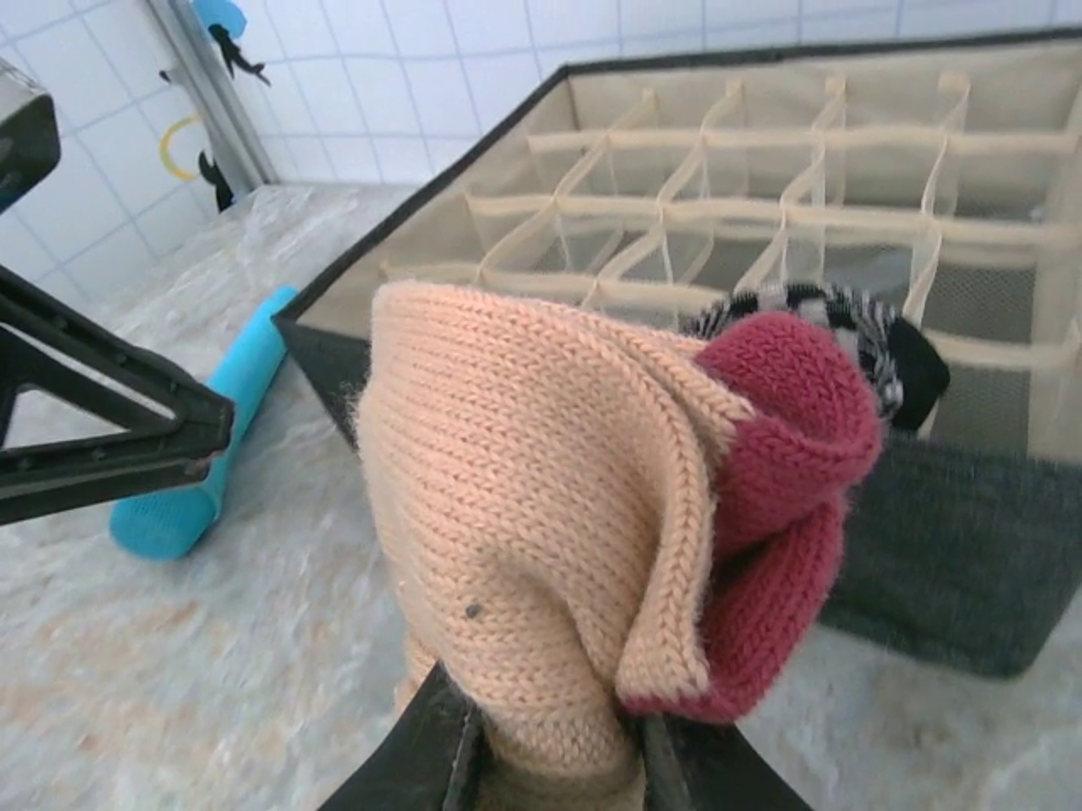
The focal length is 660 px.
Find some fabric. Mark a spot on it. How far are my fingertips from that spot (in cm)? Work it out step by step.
Where the fingertips would meet: pixel (561, 648), depth ≈ 9.5 cm
Fabric: pixel (553, 448), depth ≈ 6.4 cm
Forward = object depth - fingertip depth = 6.4 - 9.5 = -3.1 cm
Right of the fingertips ≈ -0.1 cm
Down from the fingertips ≈ -3.1 cm
Distance = √(forward² + right² + down²) = √((-3.1)² + (-0.1)² + (-3.1)²) = 4.4 cm
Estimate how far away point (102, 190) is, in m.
0.671
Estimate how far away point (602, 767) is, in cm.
6.6
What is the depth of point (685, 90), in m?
0.436
